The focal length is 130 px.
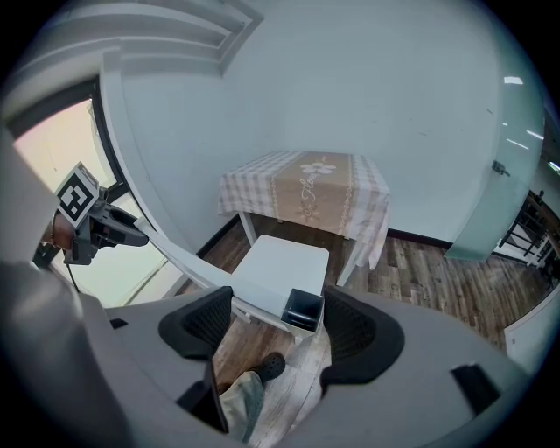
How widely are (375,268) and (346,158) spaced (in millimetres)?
874

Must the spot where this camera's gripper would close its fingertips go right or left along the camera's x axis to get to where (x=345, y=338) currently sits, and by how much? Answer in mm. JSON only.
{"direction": "right", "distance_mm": 45}

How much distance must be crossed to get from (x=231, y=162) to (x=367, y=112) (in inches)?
49.16

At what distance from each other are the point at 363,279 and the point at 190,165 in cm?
159.9

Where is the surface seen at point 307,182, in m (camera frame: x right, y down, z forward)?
(0.107, -0.155, 0.488)

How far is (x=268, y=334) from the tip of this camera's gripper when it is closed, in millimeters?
845

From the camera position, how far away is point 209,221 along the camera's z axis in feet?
3.87

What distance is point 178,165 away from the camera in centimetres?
78.1

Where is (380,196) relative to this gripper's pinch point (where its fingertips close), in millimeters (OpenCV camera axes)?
(352, -144, 279)

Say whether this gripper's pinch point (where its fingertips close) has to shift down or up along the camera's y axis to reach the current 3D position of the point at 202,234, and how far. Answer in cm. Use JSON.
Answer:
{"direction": "down", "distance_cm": 6.0}

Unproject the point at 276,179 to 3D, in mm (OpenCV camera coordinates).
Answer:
(-12, -182, 543)

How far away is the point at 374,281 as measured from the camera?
0.83m

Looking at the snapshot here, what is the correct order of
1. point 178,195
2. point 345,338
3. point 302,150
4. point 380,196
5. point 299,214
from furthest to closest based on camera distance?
1. point 302,150
2. point 178,195
3. point 299,214
4. point 380,196
5. point 345,338

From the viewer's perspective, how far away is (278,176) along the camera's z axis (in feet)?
1.78

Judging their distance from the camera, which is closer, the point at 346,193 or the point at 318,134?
the point at 346,193

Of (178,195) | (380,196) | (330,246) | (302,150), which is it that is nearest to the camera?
(380,196)

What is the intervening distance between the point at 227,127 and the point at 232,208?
2.964ft

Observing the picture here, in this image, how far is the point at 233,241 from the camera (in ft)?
4.36

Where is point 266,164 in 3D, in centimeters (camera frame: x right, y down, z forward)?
(-7.5, -33.0, 71.4)

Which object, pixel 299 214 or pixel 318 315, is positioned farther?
pixel 299 214

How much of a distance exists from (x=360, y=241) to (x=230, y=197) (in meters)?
0.71

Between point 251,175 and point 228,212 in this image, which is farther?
point 228,212

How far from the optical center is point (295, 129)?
3.055ft

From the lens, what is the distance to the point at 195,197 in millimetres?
982

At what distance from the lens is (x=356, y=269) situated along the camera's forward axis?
932mm

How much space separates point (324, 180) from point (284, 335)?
87.0 centimetres

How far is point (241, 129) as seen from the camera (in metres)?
1.10
